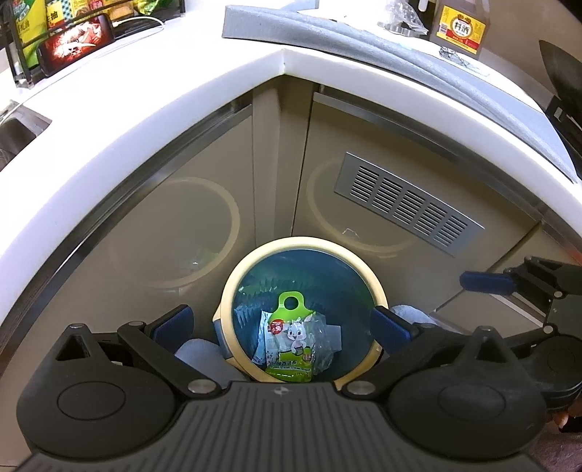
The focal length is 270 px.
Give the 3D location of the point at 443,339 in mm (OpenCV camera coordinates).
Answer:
(56, 34, 80)

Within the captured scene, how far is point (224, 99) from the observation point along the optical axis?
0.23 meters

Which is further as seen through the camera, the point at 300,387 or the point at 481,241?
the point at 481,241

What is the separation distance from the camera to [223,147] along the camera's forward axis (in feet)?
0.93

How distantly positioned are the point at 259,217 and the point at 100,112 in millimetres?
343

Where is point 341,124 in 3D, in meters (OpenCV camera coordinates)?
(0.074, -0.155, 0.329)

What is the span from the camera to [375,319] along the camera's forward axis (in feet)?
0.41

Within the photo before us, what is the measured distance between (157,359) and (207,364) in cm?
32.7

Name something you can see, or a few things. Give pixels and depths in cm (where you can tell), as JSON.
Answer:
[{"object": "grey mat", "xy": [363, 47], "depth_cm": 22.6}, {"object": "phone", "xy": [76, 39]}, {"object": "white L-shaped countertop", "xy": [181, 105], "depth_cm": 18.5}, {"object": "round trash bin", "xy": [232, 290], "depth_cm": 43.1}, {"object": "metal vent grille", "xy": [407, 207], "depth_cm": 36.6}, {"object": "sauce bottle", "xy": [458, 28]}]

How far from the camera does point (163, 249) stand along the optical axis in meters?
0.27

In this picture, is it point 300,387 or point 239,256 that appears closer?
point 300,387

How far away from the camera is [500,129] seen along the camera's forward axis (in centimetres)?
20.5

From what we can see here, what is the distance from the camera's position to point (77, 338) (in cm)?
7.4

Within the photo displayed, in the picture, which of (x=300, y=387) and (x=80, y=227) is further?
(x=80, y=227)

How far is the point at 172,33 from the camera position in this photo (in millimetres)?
327

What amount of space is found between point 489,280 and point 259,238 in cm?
42.4

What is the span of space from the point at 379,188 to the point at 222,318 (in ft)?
1.00

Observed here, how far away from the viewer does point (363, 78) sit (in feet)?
0.81
